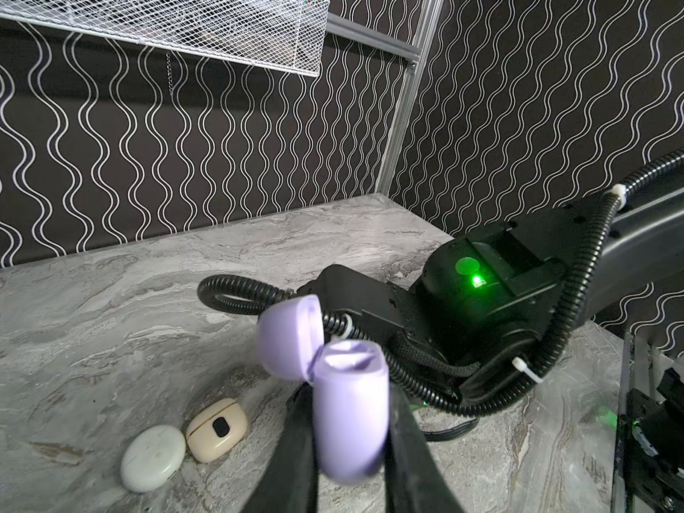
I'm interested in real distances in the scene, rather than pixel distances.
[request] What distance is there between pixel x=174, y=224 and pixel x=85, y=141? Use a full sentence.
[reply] Pixel x=85, y=141 lies at a distance from pixel x=174, y=224 of about 7.4in.
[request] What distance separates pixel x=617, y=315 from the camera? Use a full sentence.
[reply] The estimated depth of pixel x=617, y=315 from the camera is 24.7in.
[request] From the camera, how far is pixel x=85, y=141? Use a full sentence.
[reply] The range from the camera to pixel x=85, y=141 is 17.5in.
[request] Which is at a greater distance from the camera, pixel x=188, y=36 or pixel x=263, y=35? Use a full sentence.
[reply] When pixel x=188, y=36 and pixel x=263, y=35 are compared by camera distance, the farther is pixel x=263, y=35.
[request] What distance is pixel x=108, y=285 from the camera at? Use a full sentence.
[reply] The distance between the lens and pixel x=108, y=285 is 17.4in.
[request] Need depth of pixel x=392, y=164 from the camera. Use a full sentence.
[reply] From the viewpoint of this photo, pixel x=392, y=164 is 37.9in away.
